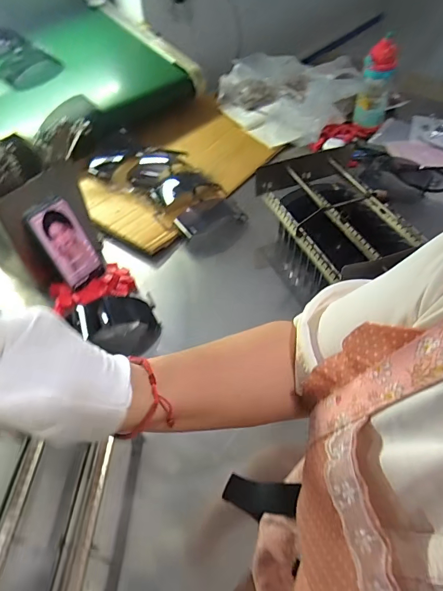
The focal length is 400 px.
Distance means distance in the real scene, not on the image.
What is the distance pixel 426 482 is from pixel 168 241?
657 millimetres

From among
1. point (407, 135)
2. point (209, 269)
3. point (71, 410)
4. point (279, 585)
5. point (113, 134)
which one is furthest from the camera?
point (407, 135)

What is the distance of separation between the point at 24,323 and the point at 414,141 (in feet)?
3.634

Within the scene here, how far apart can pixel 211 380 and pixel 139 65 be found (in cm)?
113.3

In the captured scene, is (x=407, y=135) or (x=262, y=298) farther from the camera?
(x=407, y=135)

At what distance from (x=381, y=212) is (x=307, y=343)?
491 millimetres

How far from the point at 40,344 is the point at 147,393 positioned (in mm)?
77

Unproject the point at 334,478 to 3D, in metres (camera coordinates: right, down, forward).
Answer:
(0.074, 0.121, 0.265)

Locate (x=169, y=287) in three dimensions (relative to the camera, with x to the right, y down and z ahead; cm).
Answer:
(-9.8, -1.4, 75.7)

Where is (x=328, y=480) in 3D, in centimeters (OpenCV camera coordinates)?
(7.2, 12.3, 26.8)

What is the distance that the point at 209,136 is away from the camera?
1.093m

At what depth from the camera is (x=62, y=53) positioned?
1104 mm

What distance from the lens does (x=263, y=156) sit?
1.055m

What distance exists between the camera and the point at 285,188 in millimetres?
819

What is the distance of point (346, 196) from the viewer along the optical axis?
2.673 feet

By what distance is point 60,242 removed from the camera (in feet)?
2.251

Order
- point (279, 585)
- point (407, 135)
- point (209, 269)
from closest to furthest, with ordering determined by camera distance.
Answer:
point (279, 585), point (209, 269), point (407, 135)

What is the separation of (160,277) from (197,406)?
0.472 meters

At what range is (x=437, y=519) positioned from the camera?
22.4 cm

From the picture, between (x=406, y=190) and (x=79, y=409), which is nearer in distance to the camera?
(x=79, y=409)

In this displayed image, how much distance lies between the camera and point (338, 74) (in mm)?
1164

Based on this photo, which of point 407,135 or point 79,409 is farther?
point 407,135

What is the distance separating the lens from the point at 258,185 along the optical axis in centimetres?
80.2
